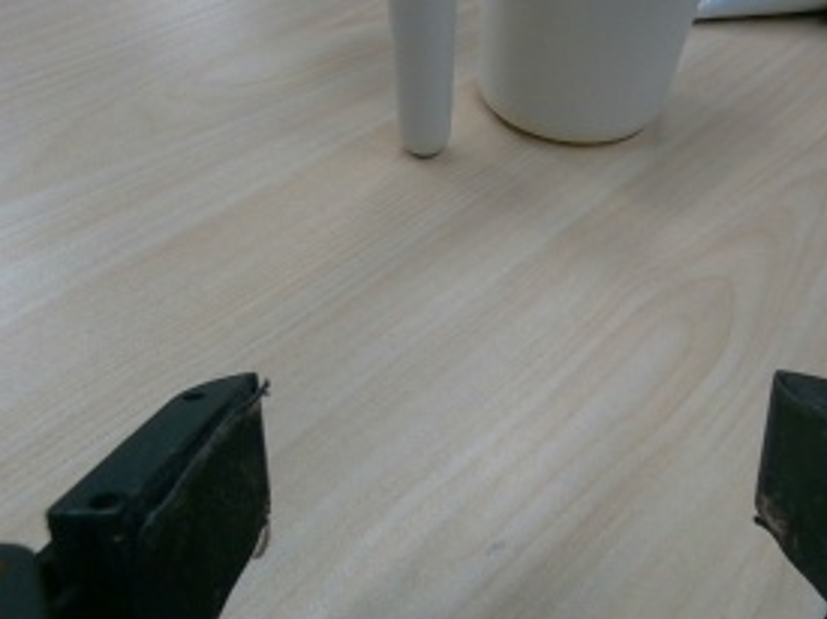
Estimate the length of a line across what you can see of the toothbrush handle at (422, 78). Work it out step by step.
True size ~ 1.7 cm
Opposite edges: (398, 78), (452, 78)
Size in pixels = 452 - 398 = 54 px
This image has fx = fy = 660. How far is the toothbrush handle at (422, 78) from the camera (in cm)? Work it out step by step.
Depth = focal length * true size / size in pixels = 660 * 1.7 / 54 = 20.8 cm
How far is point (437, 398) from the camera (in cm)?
16.1
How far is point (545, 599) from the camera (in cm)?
13.2
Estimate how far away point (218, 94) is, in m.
0.242
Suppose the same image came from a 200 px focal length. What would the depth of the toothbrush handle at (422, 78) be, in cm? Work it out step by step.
Depth = focal length * true size / size in pixels = 200 * 1.7 / 54 = 6.3 cm
